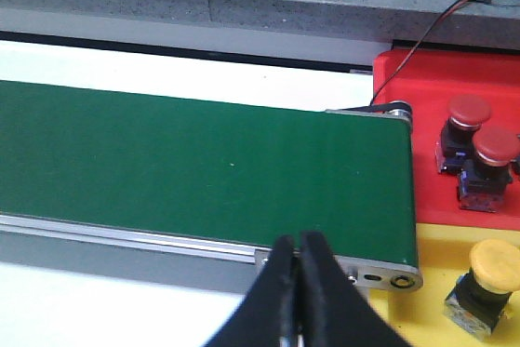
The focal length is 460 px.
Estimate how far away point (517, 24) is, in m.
0.493
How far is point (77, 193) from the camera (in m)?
0.345
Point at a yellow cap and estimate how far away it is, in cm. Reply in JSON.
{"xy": [500, 267], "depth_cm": 29.3}
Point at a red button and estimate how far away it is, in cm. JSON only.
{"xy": [497, 145], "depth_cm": 37.6}
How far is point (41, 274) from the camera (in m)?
0.376
